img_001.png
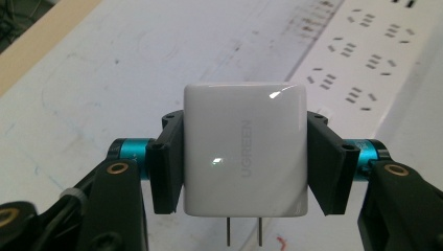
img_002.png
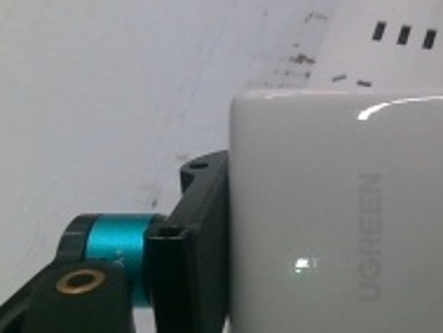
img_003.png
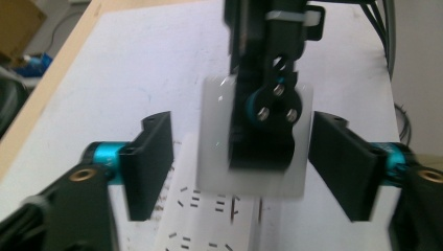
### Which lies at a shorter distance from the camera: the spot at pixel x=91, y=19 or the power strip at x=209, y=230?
Of the spot at pixel x=91, y=19 and the power strip at x=209, y=230, the lower depth value goes to the power strip at x=209, y=230.

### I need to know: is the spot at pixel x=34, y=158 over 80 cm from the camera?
No

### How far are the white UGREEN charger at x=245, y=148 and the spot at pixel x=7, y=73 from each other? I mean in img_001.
Measured point to point, the white UGREEN charger at x=245, y=148 and the spot at pixel x=7, y=73 are 36.0 cm apart.

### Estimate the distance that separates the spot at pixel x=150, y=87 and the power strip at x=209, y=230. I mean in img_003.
The distance separating the spot at pixel x=150, y=87 and the power strip at x=209, y=230 is roughly 22.7 cm.

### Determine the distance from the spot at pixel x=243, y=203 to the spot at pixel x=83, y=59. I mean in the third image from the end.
In the real scene, the spot at pixel x=243, y=203 and the spot at pixel x=83, y=59 are separated by 29.4 cm, point to point.

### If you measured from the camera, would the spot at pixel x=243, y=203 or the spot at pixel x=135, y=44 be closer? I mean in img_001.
Comparing how far the spot at pixel x=243, y=203 and the spot at pixel x=135, y=44 are from the camera, the nearer is the spot at pixel x=243, y=203.

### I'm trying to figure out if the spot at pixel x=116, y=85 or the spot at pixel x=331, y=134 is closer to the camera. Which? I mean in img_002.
Comparing the spot at pixel x=116, y=85 with the spot at pixel x=331, y=134, the nearer to the camera is the spot at pixel x=331, y=134.

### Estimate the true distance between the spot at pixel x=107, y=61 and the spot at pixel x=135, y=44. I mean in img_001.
The distance from the spot at pixel x=107, y=61 to the spot at pixel x=135, y=44 is 4.1 cm.

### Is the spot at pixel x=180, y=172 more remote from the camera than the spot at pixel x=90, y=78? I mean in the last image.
No

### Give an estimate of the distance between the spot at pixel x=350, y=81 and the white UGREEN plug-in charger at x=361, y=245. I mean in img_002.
The estimated distance from the white UGREEN plug-in charger at x=361, y=245 to the spot at pixel x=350, y=81 is 19.4 cm.

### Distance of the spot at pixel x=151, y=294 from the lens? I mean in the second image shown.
The picture puts the spot at pixel x=151, y=294 at a depth of 8.0 cm.

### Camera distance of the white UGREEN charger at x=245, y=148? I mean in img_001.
The depth of the white UGREEN charger at x=245, y=148 is 8.9 cm.

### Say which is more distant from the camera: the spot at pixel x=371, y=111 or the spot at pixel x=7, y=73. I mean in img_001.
Between the spot at pixel x=371, y=111 and the spot at pixel x=7, y=73, the more distant from the lens is the spot at pixel x=7, y=73.

